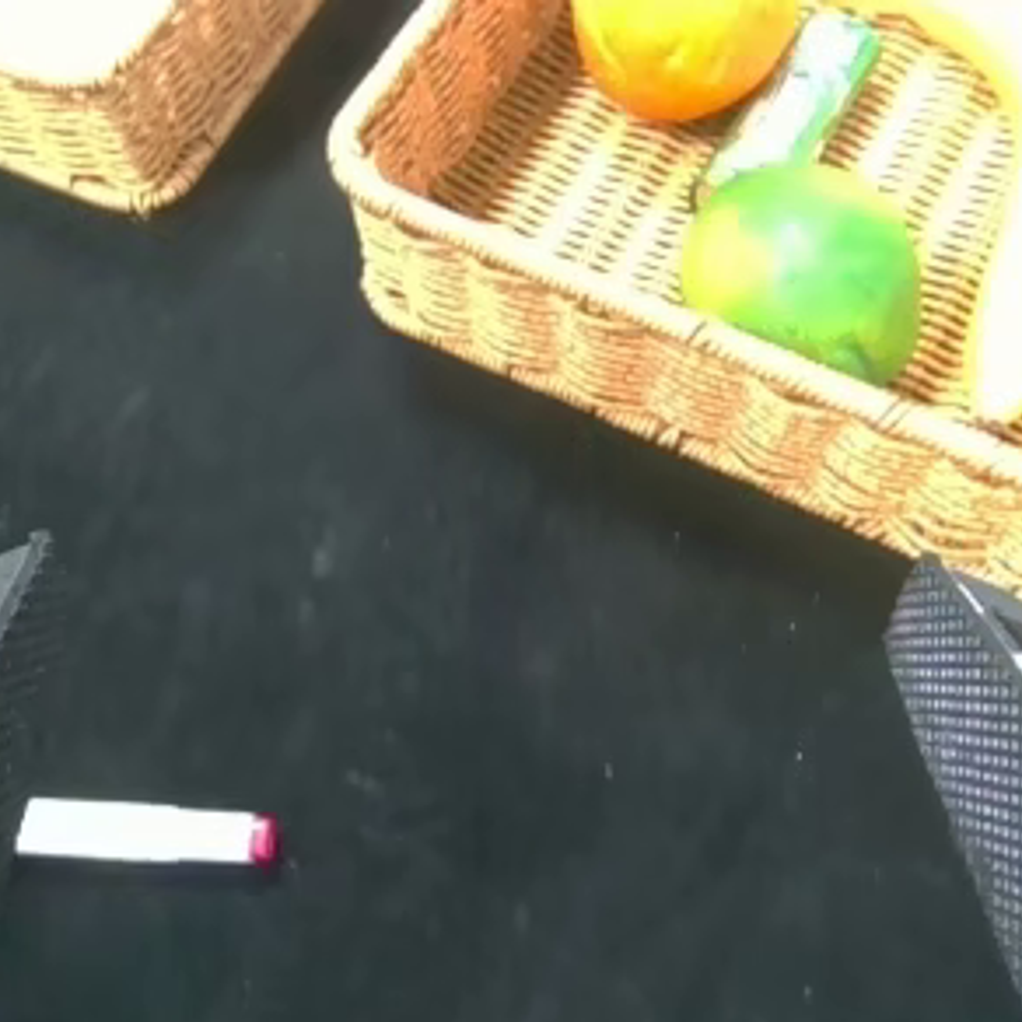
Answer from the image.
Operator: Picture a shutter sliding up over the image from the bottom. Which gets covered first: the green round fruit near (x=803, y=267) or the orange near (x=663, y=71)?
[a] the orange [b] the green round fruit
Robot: [b] the green round fruit
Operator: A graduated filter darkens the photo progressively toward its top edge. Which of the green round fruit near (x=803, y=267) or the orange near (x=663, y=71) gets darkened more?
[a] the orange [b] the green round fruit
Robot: [a] the orange
